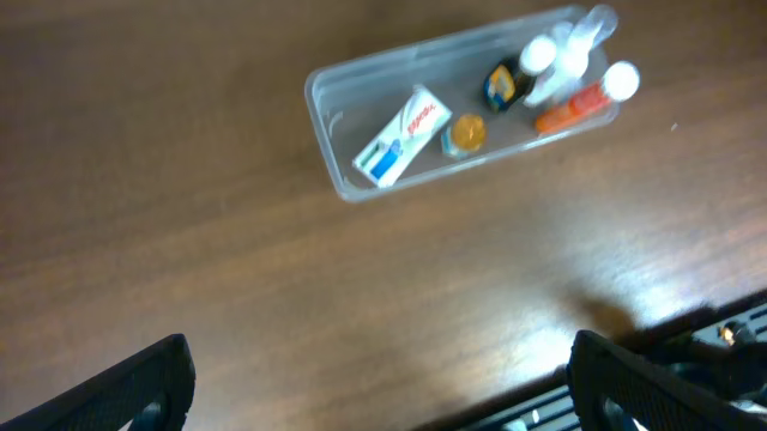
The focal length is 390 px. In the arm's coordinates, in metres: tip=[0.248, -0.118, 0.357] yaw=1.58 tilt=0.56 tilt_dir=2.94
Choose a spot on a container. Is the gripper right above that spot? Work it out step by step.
Container: at (357, 90)
Spot straight below the gripper: (342, 273)
Gap right in the picture ≈ 0.013 m
Gap up in the picture ≈ 0.205 m
Picture right, in the arm's axes = (cos(yaw), sin(yaw)) = (cos(1.58), sin(1.58)) = (-0.009, 1.000)
Picture up, in the arm's axes = (-sin(yaw), cos(yaw)) = (-1.000, -0.009)
Move = gap right * picture right + gap up * picture up = 0.013 * (-0.009, 1.000) + 0.205 * (-1.000, -0.009) = (-0.205, 0.011) m
Goal = tip + move = (0.248, -0.118) + (-0.205, 0.011) = (0.043, -0.107) m
Length of the move = sqrt((-0.205)^2 + 0.011^2) = 0.205 m
Lined up (within 0.02 m)? 0.205 >= 0.02, so no
